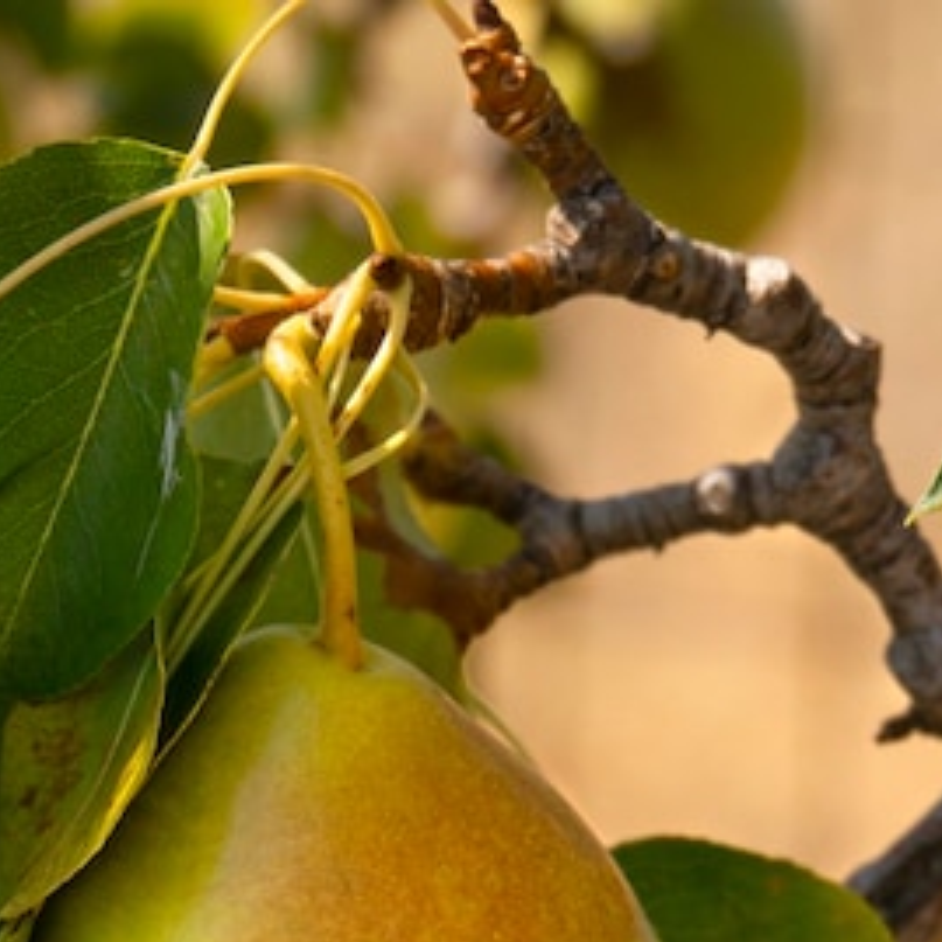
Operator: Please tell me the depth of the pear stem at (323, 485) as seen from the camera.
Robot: The depth is 20.6 inches.
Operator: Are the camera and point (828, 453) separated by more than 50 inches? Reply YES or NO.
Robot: NO.
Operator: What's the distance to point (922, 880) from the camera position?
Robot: Depth: 25.7 inches.
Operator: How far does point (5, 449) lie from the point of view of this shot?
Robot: I'd say 20.8 inches.
